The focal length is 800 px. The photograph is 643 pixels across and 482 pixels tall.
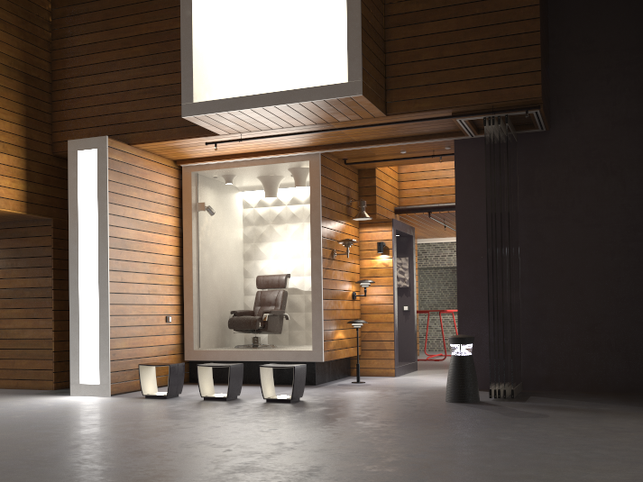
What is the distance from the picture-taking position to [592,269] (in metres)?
9.34

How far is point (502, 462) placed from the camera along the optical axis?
4934 mm

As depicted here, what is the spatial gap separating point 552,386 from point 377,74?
409 cm

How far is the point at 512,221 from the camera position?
882cm

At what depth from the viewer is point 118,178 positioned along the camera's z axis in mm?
9593

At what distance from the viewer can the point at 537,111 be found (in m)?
8.53

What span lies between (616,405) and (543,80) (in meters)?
3.39

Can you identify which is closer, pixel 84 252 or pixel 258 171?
pixel 84 252

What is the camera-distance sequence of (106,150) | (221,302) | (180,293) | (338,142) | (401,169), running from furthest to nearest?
(401,169), (221,302), (180,293), (338,142), (106,150)

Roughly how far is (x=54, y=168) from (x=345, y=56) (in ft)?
13.1

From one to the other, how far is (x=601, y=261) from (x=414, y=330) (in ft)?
13.4

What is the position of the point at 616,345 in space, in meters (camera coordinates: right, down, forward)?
(3.31, 1.19, 9.18)

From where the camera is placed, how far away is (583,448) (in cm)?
545

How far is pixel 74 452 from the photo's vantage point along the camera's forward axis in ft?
17.5

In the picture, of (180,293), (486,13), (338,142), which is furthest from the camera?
(180,293)

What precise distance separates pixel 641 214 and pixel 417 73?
2.99m

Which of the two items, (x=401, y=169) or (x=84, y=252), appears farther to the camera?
(x=401, y=169)

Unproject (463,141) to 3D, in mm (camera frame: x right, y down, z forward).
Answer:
(1708, -1194, 9940)

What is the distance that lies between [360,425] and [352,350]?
475 centimetres

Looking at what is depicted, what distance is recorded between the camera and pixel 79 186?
949 cm

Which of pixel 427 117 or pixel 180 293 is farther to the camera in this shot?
pixel 180 293

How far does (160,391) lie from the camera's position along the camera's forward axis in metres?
9.73

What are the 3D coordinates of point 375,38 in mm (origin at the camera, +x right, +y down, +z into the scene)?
(554, -2103, 8540)
